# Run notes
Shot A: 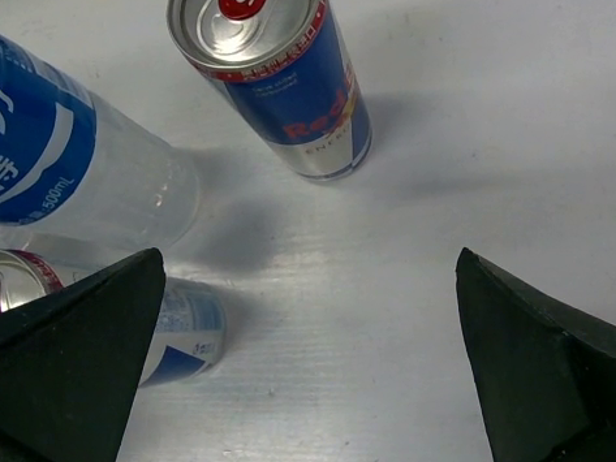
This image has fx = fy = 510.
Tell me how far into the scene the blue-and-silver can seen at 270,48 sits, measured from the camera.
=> approximately 15.7 centimetres
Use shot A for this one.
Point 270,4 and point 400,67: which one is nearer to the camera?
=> point 270,4
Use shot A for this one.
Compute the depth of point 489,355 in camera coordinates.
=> approximately 11.8 centimetres
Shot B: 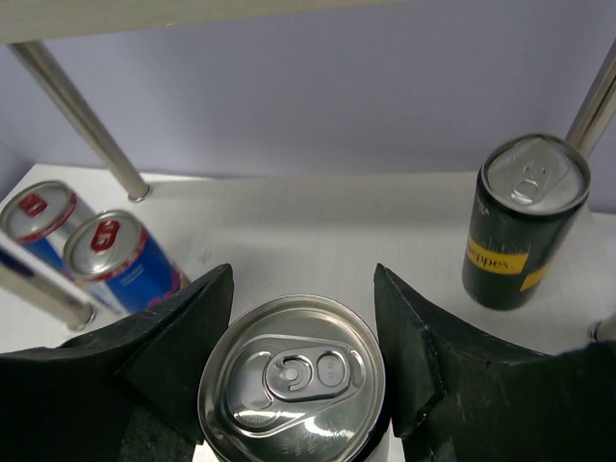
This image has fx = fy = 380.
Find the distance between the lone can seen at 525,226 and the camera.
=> approximately 20.2 centimetres
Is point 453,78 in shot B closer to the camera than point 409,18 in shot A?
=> no
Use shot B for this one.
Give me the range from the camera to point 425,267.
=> approximately 33.7 centimetres
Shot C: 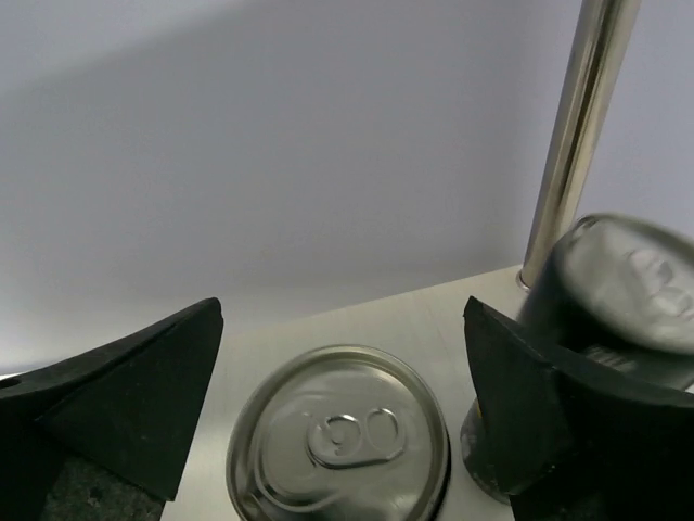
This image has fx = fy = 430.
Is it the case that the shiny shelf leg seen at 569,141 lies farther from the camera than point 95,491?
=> yes
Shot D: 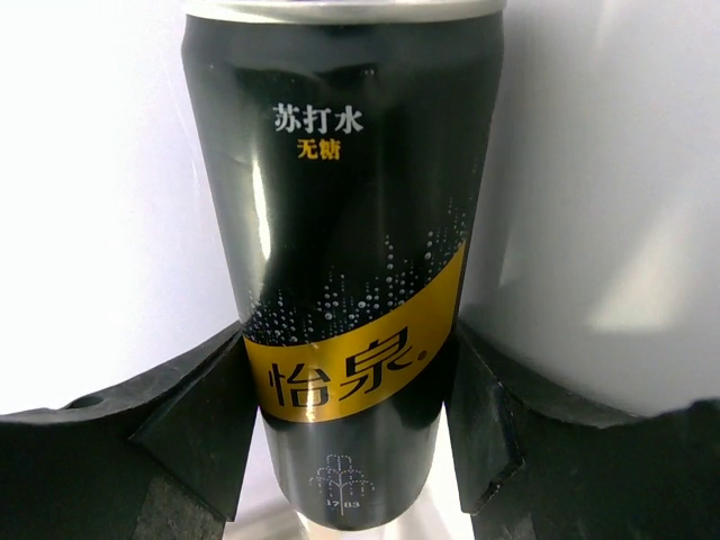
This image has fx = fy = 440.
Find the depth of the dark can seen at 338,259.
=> approximately 8.4 centimetres
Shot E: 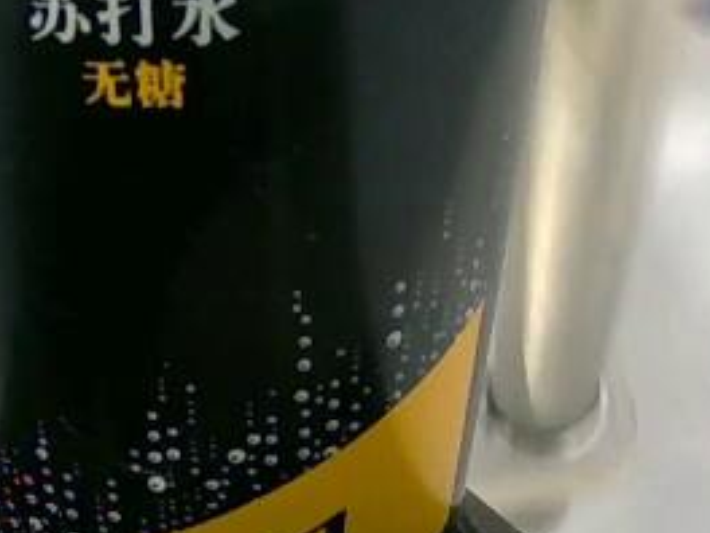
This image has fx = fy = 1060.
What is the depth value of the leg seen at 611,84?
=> approximately 15.4 centimetres
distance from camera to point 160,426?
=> approximately 8.2 centimetres
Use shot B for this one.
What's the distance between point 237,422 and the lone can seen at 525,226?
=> approximately 17.8 centimetres
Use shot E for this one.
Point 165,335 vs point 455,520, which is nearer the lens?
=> point 165,335
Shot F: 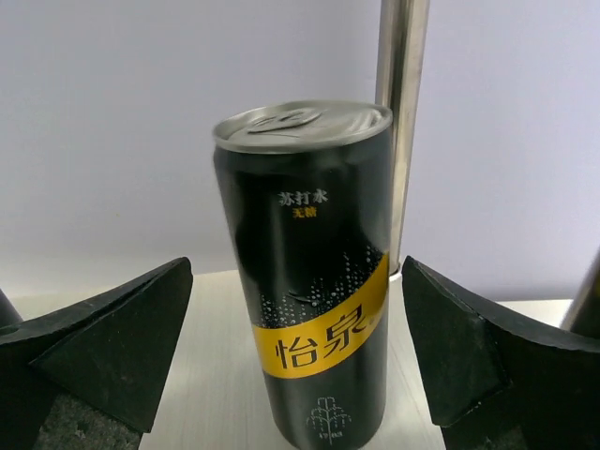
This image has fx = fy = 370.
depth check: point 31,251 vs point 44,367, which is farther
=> point 31,251
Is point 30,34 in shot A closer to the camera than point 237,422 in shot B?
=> no
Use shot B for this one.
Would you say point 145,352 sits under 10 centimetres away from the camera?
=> yes
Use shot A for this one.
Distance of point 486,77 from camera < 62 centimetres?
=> yes
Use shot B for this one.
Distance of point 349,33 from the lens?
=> approximately 32.9 centimetres
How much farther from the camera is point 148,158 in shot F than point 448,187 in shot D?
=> 16.9 centimetres
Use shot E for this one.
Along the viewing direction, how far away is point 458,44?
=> approximately 8.0 centimetres
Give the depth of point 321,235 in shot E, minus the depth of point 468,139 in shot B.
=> -30.9 centimetres
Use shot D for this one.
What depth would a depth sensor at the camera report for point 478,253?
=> approximately 11.6 centimetres
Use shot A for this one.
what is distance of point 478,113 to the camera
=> approximately 26.8 centimetres
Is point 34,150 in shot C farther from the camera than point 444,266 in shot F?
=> no
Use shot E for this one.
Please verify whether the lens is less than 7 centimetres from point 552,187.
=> no
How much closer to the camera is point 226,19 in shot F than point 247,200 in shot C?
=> 7.2 centimetres
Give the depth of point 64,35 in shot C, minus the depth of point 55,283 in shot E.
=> 13.6 centimetres
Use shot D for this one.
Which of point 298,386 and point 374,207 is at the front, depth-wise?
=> point 374,207
